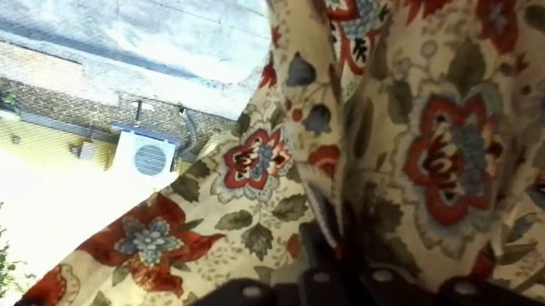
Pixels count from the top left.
### What's the length of the vector from the spot at pixel (x=534, y=303) to the spot at pixel (x=375, y=299) (m)? Answer in JSON.
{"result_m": 0.04}

### between the spot at pixel (x=450, y=284) and the spot at pixel (x=381, y=260) which is further from camera
Answer in JSON.
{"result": "spot at pixel (x=381, y=260)"}

### Tell me how far into the scene the spot at pixel (x=534, y=303) sits, measured from the camera. Answer in m. Answer in JSON.
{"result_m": 0.12}

